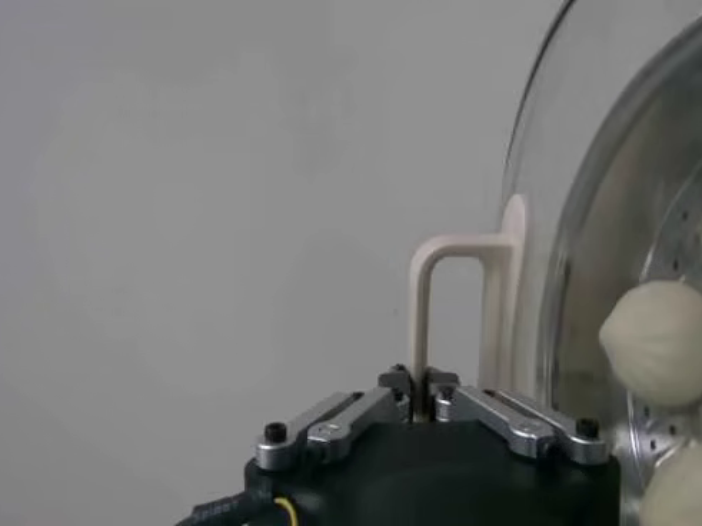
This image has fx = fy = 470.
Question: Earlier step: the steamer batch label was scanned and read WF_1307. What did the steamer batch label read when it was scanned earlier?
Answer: The steamer batch label read WF_1307.

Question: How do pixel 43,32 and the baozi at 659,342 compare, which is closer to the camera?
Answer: The baozi at 659,342

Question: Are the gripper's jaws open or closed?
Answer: Closed on a handle

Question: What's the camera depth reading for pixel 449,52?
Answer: Around 50.3 centimetres

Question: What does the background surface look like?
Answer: Plain light grey surface

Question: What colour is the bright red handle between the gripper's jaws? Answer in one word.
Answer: White

